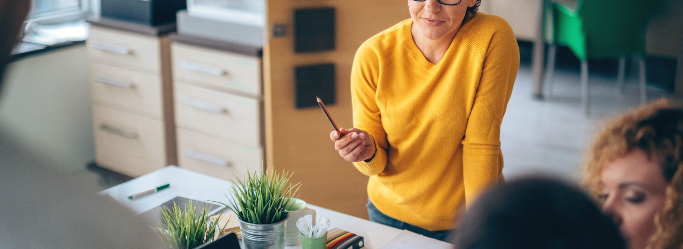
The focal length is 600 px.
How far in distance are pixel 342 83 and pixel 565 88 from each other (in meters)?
2.85

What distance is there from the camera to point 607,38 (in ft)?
12.9

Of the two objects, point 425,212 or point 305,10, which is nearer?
point 425,212

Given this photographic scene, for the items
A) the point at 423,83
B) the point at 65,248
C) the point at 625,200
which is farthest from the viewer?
the point at 423,83

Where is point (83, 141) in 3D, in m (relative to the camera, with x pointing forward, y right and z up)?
(3.38, -1.46, -0.10)

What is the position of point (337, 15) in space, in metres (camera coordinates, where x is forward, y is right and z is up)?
(2.42, -0.02, 0.44)

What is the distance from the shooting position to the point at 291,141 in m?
2.51

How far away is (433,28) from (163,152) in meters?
2.06

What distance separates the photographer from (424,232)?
1540 millimetres

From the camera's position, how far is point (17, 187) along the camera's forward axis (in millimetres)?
343

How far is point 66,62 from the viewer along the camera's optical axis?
3205mm

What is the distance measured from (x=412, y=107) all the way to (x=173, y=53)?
1.75 m

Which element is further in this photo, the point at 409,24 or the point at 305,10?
the point at 305,10

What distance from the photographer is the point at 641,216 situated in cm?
98

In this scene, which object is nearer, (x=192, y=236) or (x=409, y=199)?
(x=192, y=236)

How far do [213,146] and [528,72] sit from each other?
3.25 metres

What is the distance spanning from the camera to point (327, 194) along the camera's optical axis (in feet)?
8.55

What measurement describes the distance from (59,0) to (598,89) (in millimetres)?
3898

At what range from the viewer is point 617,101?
14.4 feet

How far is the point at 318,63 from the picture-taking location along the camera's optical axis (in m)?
2.46

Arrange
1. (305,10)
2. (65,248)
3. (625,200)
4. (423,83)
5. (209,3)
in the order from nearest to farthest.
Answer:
1. (65,248)
2. (625,200)
3. (423,83)
4. (305,10)
5. (209,3)

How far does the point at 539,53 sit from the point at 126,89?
9.40 feet

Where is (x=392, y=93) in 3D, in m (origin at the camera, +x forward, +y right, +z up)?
(1.48, 0.13, 0.08)
